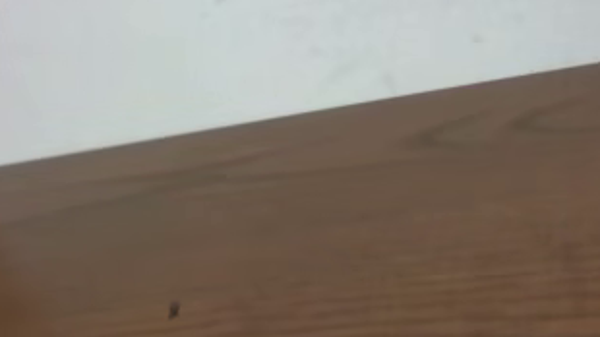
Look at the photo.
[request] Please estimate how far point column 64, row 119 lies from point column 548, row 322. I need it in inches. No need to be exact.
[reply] I'd say 22 inches.
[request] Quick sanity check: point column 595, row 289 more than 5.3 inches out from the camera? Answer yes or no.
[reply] yes
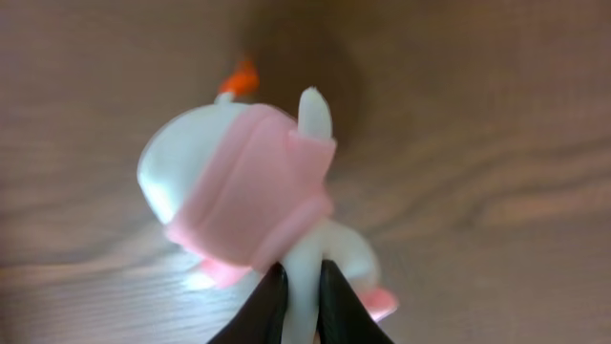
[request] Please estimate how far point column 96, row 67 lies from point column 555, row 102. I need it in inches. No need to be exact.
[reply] I'd say 10 inches.
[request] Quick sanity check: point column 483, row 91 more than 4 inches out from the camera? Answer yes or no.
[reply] yes
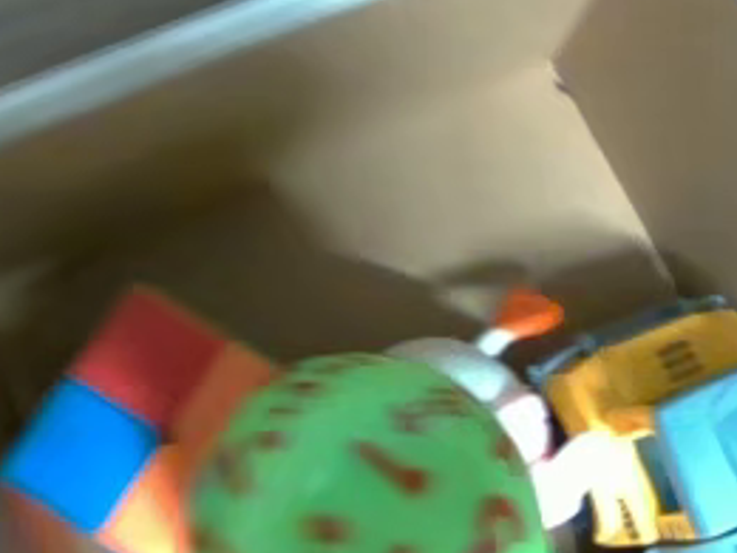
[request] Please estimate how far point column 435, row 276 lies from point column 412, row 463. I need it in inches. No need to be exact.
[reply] I'd say 5 inches.
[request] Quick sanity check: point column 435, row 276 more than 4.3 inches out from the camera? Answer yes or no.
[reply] yes
